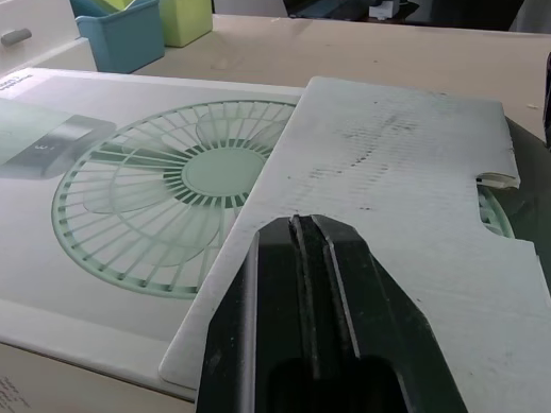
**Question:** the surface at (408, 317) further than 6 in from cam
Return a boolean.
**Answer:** false

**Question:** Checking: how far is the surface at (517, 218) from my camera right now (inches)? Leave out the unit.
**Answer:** 5.0

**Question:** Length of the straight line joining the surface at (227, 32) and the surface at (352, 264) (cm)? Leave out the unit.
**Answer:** 54.8

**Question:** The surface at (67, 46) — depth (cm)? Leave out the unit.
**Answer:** 38.0

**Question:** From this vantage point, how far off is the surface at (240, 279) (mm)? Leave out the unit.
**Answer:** 74

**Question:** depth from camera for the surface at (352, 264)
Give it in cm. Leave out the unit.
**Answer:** 7.4

